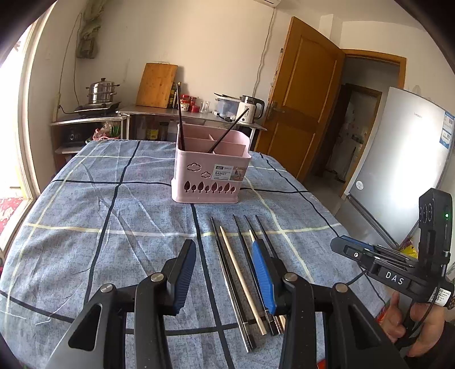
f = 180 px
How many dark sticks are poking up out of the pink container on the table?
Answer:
Two sticks
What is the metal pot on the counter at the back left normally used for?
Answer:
It is normally used for cooking food.
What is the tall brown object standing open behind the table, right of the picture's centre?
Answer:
It is a wooden door.
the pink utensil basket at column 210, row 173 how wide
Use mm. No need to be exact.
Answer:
Around 142 millimetres across.
